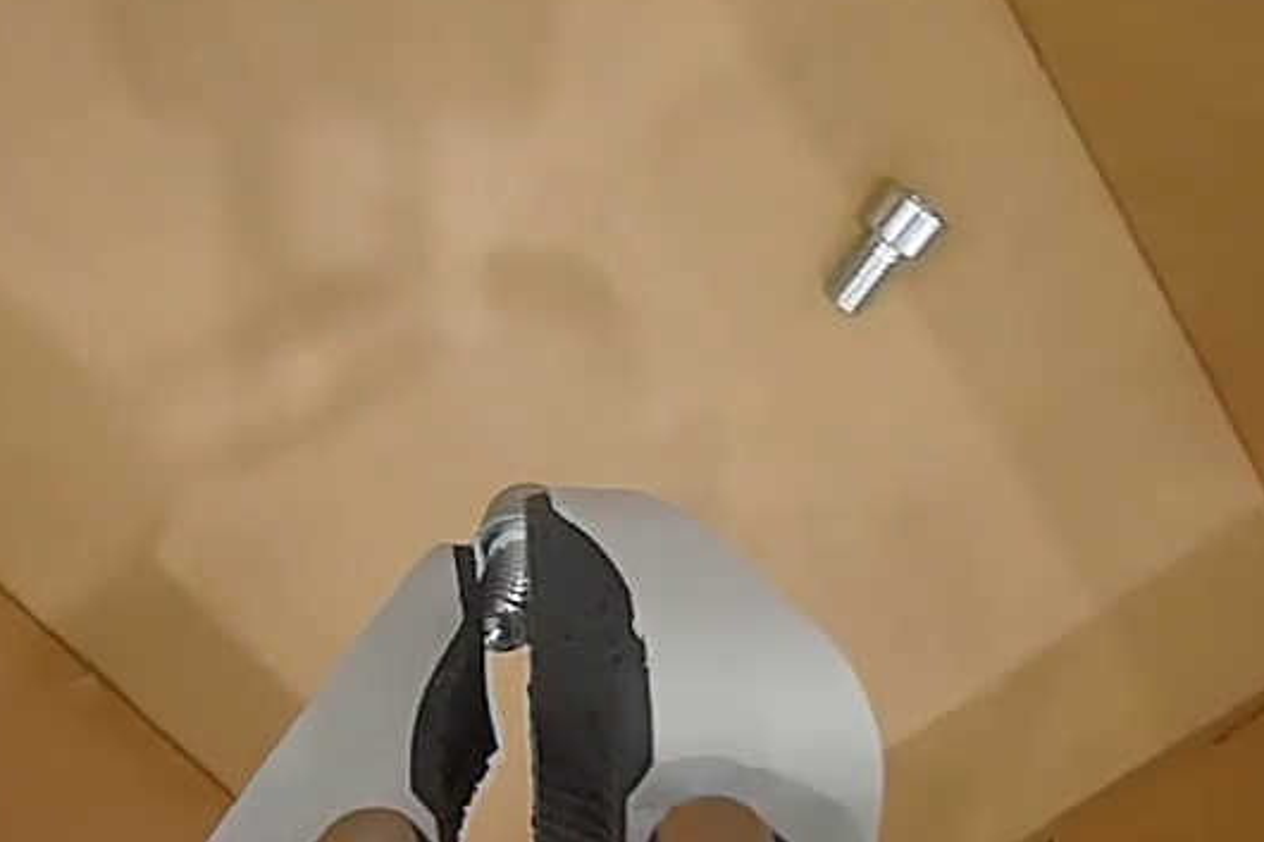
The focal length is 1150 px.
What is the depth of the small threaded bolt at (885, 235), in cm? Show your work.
True size: about 2.2 cm
Edge pixels: (827, 294), (924, 198)
Size in pixels = sqrt((924 - 827)^2 + (294 - 198)^2) = 136 px
Distance from the camera = focal length * true size / size in pixels = 1150 * 2.2 / 136 = 18.6 cm
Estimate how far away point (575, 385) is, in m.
0.204
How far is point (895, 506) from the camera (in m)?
0.216
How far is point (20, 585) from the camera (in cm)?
21.3
